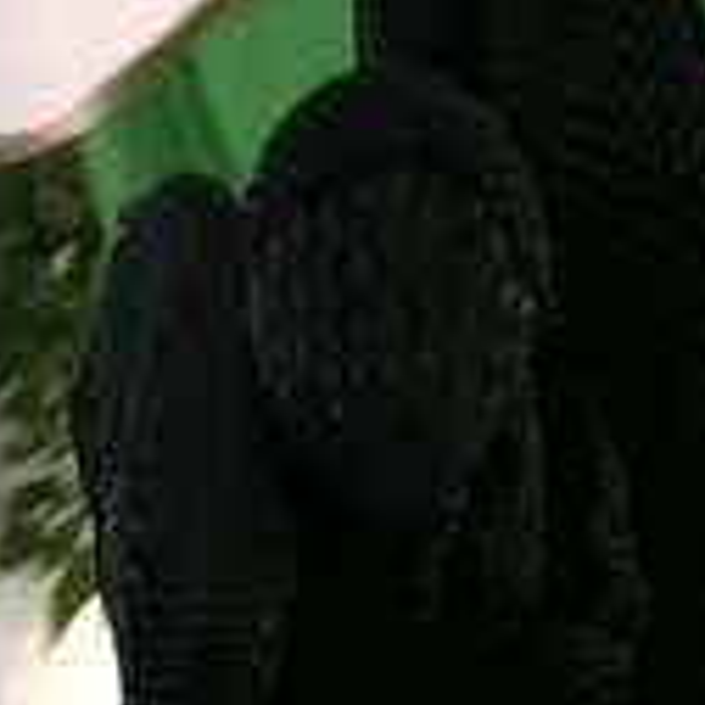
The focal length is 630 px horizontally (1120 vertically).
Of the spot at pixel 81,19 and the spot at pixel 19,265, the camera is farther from the spot at pixel 19,265.
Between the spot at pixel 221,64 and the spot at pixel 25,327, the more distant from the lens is the spot at pixel 25,327.
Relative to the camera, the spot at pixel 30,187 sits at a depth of 8.1 feet.
